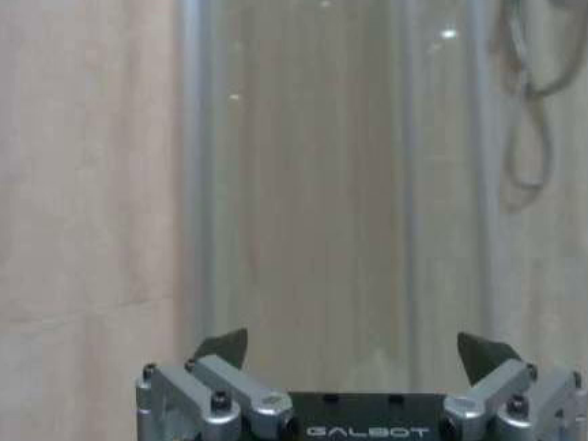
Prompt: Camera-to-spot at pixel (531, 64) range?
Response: approx. 120.1 centimeters

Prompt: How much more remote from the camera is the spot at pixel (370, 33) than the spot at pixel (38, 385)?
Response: approx. 74.5 centimeters

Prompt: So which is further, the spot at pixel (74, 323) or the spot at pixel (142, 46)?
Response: the spot at pixel (142, 46)

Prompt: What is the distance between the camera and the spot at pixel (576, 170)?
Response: approx. 113.3 centimeters

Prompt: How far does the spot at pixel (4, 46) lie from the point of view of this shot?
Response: approx. 58.0 centimeters

